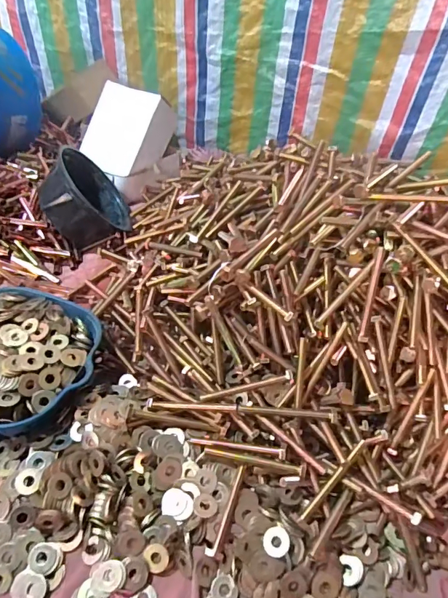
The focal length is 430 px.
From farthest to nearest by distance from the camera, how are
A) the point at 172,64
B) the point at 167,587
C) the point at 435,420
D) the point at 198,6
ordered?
1. the point at 172,64
2. the point at 198,6
3. the point at 435,420
4. the point at 167,587

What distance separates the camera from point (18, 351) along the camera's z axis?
49.2cm

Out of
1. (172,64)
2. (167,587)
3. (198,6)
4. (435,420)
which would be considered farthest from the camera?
(172,64)

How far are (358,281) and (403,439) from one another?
0.18 metres

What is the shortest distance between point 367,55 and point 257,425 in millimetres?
738

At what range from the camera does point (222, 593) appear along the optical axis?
0.40 m

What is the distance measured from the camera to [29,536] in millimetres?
422

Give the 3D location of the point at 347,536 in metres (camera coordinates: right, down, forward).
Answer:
(0.120, 0.231, 0.421)

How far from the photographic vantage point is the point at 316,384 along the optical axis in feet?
1.63

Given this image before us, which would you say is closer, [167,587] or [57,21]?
[167,587]

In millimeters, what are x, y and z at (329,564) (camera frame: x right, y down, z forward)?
(99, 250, 410)

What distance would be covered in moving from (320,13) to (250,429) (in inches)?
30.15

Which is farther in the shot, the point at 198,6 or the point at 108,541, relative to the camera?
the point at 198,6

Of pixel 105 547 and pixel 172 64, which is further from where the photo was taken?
pixel 172 64

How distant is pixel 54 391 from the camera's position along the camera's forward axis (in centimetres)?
48.8

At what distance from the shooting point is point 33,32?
1029mm

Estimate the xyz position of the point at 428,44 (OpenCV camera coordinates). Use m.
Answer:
(0.369, -0.459, 0.782)

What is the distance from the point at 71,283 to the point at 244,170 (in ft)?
1.06

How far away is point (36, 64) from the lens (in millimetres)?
1084

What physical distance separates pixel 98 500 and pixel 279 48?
879mm

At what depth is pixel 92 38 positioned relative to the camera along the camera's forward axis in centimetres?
97.9

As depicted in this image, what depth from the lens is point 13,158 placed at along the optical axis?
2.728 feet

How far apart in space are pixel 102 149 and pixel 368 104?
0.55m
